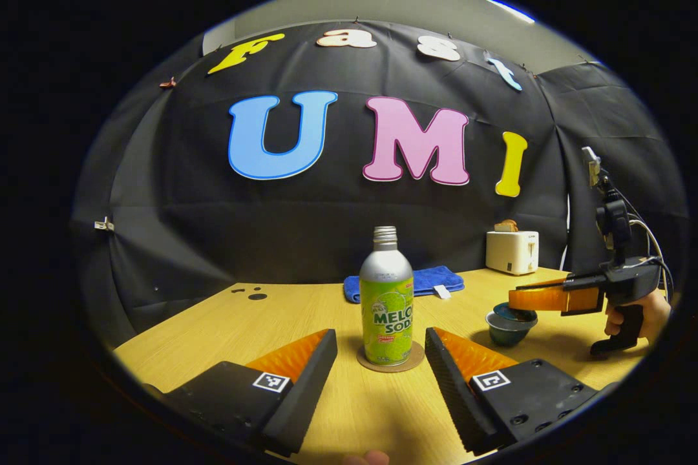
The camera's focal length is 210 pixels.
Is the bottle narrow enough to fit in a gripper that opens to 7 cm? yep
Starting from the bottle, which way in the image do you go to reach the round brown coaster seen at <415, 356>: up or down? down
